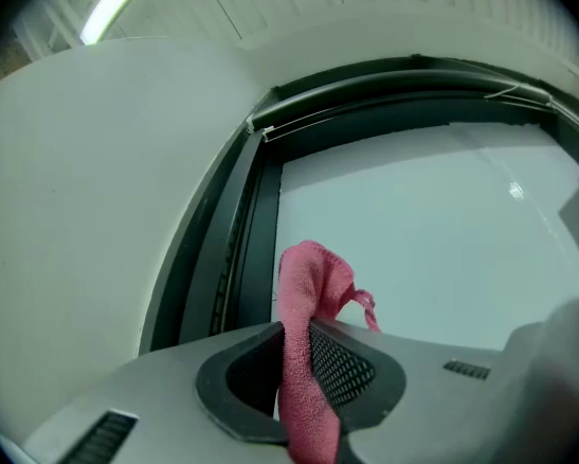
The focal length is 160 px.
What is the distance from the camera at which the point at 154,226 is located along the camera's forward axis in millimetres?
145

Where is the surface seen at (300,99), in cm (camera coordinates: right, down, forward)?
(1.7, -23.8, 24.1)

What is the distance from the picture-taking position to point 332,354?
7.0cm

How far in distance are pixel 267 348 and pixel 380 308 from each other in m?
0.110

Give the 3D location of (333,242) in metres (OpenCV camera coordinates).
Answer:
(0.053, 0.012, 0.187)

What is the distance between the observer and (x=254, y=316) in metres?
0.143

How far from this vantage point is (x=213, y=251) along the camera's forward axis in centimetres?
13.3

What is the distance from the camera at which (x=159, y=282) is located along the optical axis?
0.120 metres

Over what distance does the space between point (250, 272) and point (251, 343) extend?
9.2cm

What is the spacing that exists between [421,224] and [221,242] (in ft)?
0.701

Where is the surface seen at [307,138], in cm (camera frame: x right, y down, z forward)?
(3.3, -17.9, 28.2)

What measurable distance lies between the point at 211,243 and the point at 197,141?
0.652ft

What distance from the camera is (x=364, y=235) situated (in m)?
0.175

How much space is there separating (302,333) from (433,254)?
151 mm

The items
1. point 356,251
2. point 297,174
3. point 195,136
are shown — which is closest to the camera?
point 356,251

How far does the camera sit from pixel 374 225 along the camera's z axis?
0.177m

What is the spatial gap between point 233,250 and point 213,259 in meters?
0.020

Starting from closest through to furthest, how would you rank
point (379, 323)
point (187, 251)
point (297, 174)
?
point (379, 323)
point (187, 251)
point (297, 174)

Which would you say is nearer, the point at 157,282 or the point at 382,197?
the point at 157,282

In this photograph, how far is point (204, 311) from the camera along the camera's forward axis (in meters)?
0.105

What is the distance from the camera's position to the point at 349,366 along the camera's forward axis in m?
0.057

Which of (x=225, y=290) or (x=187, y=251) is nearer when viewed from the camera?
(x=225, y=290)

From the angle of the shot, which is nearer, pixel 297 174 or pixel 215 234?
pixel 215 234
